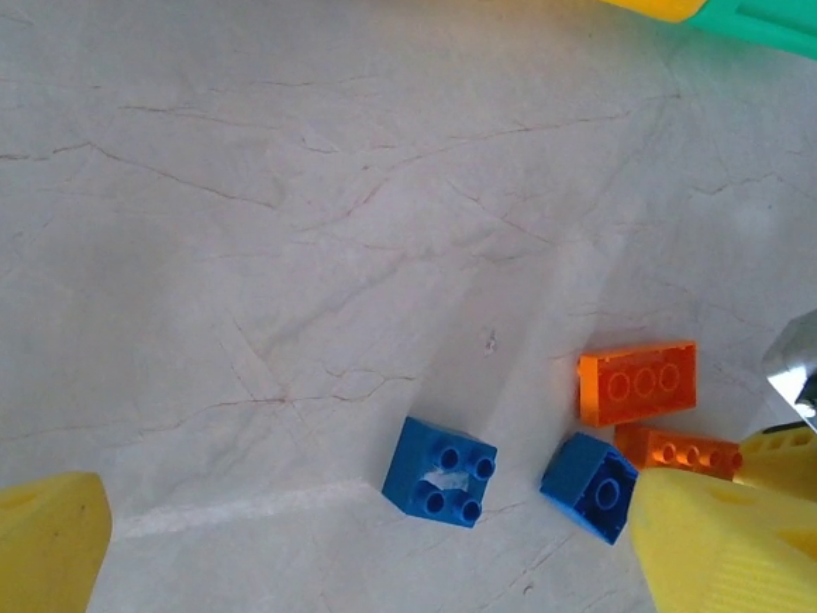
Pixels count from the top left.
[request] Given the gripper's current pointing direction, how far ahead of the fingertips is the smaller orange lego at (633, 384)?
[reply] 135 mm from the fingertips.
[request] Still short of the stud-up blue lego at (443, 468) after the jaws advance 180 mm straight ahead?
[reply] No.
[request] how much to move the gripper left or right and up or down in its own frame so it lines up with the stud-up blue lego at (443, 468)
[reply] Move 27 mm to the right and 68 mm down.
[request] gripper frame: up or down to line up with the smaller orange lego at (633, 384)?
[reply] Go down.
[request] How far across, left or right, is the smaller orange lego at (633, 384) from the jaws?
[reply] About 120 mm to the right, I think.
